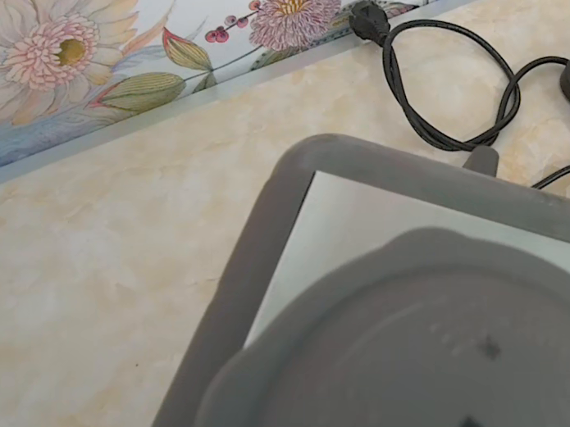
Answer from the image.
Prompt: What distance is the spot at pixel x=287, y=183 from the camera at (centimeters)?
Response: Roughly 14.4 centimeters.

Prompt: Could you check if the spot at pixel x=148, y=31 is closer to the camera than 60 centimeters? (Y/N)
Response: Y

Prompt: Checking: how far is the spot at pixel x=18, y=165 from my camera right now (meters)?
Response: That's 0.500 meters.

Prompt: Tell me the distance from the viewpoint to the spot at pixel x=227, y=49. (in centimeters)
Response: Estimated at 51.3 centimeters.

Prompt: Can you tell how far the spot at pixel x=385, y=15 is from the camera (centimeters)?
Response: I'd say 56.8 centimeters.

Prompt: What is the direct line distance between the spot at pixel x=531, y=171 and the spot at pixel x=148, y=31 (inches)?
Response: The distance is about 13.0 inches.

